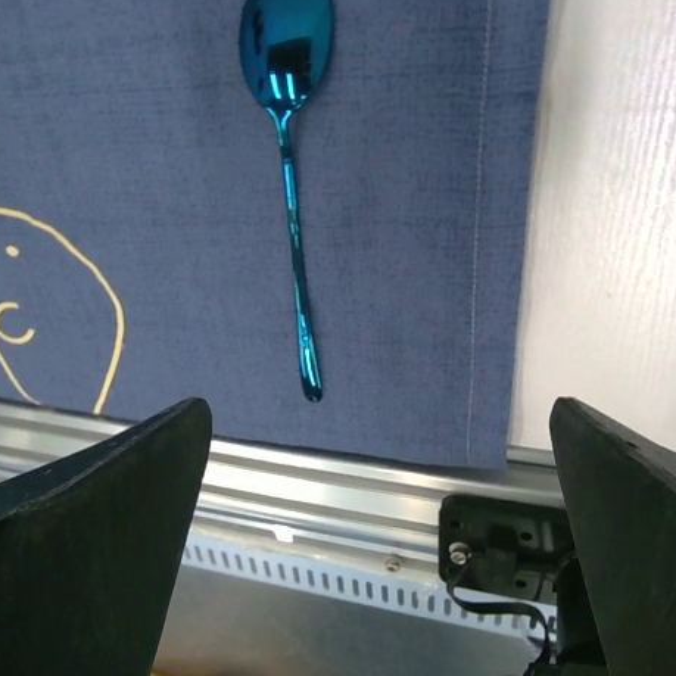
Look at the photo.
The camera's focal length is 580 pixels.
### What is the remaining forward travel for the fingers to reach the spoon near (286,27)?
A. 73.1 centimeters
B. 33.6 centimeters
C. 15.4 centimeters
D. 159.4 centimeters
C.

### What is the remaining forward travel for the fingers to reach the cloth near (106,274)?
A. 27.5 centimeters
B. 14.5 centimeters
B.

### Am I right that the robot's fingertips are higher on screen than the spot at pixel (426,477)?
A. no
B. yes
B.

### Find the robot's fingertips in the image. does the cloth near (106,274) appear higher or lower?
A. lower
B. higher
B.

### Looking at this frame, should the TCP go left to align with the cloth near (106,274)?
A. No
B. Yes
B.

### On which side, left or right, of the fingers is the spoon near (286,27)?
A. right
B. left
B.

